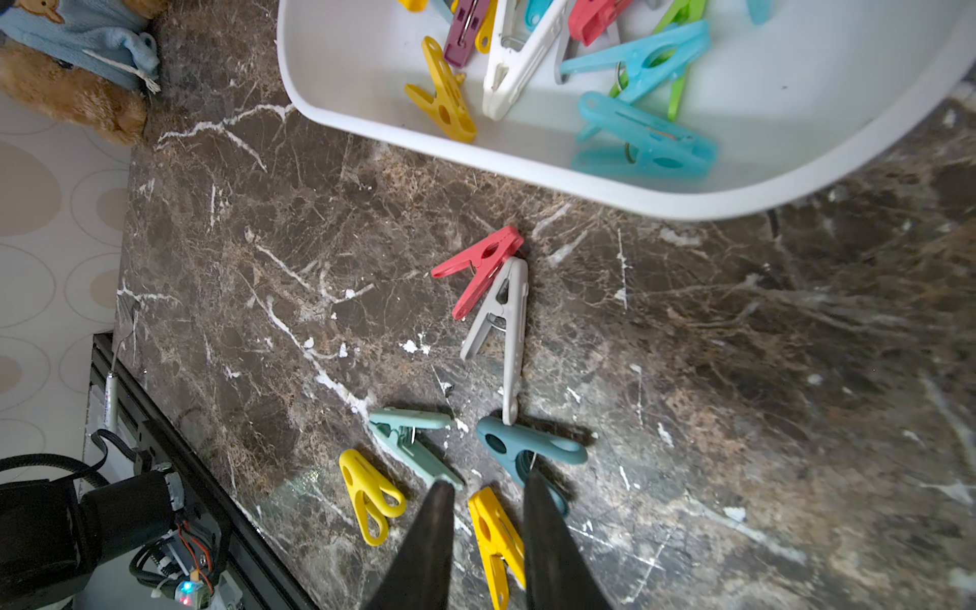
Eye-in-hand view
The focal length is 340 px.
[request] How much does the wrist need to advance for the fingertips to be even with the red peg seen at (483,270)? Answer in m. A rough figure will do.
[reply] 0.10m
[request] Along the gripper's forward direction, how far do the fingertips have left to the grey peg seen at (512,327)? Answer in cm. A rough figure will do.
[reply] 8cm
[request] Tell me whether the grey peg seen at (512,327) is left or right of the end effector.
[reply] right
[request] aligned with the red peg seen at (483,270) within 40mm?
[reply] yep
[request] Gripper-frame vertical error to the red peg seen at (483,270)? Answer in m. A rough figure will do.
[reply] up 0.02m
